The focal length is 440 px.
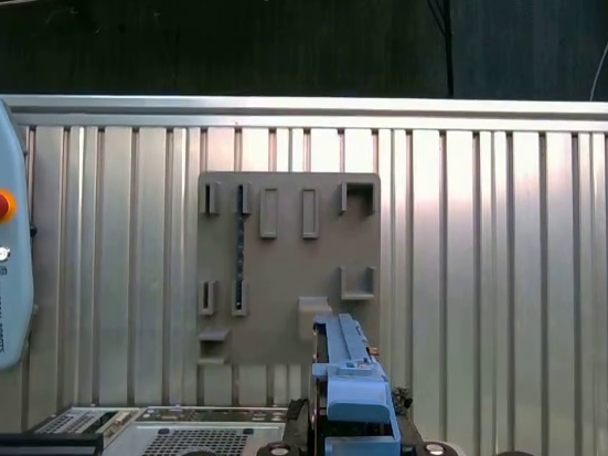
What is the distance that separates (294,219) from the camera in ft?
1.610

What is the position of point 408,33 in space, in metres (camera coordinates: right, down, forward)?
(0.323, -0.597, 1.333)

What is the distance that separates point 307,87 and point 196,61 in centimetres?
34.4

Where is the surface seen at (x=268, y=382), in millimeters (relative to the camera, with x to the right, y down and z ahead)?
(-40, 175, 492)

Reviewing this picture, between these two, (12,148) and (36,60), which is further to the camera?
(36,60)

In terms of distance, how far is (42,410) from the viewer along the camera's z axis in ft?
1.627

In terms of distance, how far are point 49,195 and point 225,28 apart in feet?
3.322

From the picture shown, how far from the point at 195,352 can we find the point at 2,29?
4.536ft

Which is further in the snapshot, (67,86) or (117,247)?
(67,86)

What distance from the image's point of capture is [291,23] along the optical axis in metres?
1.339

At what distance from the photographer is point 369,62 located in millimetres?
1329

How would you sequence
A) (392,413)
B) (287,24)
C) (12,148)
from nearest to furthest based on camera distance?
(392,413), (12,148), (287,24)

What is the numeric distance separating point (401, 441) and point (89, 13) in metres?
1.573

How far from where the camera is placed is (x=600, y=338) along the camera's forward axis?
1.612 feet

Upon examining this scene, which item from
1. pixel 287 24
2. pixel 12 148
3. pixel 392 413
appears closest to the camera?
pixel 392 413

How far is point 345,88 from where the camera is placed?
1.325 metres

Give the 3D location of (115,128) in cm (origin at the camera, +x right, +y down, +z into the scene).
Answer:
(-21.6, -11.4, 51.0)

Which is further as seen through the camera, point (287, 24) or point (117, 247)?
point (287, 24)

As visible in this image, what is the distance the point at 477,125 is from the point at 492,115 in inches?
0.92

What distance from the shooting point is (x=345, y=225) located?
19.38 inches

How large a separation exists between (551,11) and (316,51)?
2.477ft

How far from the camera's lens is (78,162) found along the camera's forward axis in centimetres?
50.8

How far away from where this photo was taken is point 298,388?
49.1 centimetres
